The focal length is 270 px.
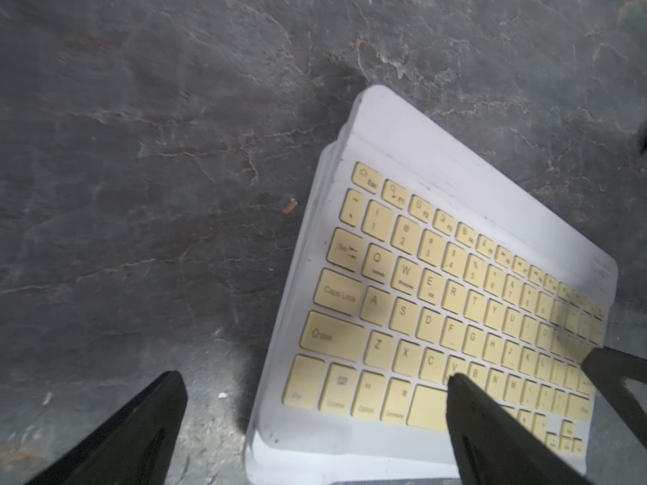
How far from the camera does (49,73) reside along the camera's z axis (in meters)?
0.11

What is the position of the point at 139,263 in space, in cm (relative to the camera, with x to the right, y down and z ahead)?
(-8.5, 0.9, 12.2)

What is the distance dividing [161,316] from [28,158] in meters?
0.08

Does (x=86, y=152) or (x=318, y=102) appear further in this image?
(x=318, y=102)

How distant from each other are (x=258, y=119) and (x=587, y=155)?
0.29 metres

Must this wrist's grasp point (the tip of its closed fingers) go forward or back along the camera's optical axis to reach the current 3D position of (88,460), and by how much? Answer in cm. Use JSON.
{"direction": "back", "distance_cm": 3.7}

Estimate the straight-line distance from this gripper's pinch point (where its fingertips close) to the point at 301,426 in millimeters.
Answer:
50

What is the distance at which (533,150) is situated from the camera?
0.23 metres

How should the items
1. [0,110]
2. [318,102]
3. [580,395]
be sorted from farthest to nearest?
1. [580,395]
2. [318,102]
3. [0,110]

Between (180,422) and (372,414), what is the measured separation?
95 mm

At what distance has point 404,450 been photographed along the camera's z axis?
155 millimetres

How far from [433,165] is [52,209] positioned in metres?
0.18

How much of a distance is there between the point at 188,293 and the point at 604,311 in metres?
0.31

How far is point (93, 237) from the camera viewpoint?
11.5 cm

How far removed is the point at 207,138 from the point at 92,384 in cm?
11.8

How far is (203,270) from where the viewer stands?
0.13 metres

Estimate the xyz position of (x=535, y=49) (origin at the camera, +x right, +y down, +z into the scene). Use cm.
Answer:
(17.3, -14.9, 22.6)

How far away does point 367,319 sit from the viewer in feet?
0.47

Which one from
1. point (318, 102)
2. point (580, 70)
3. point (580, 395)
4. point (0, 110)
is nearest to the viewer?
point (0, 110)

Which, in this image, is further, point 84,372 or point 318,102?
point 318,102

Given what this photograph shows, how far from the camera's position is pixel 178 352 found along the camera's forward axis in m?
0.13

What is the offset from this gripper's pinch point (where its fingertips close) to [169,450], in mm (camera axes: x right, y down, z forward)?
(-48, 18, -5)

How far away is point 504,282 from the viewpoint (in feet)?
0.58

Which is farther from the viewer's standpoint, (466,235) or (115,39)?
(466,235)

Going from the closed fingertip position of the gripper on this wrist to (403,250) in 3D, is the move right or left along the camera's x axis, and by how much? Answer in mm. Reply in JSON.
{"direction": "right", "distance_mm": 47}

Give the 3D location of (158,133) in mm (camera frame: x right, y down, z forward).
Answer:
(-80, -50, 127)

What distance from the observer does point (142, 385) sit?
4.88 inches
